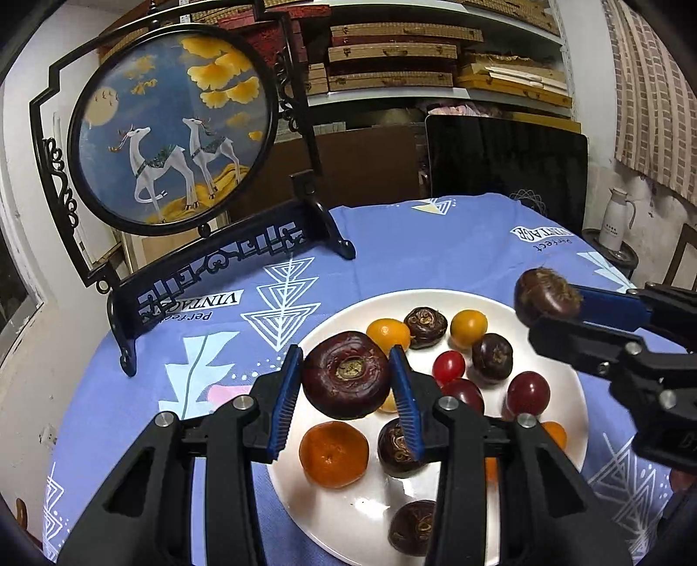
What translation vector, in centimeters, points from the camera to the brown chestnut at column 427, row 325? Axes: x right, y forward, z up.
7.7, 24.1, -3.7
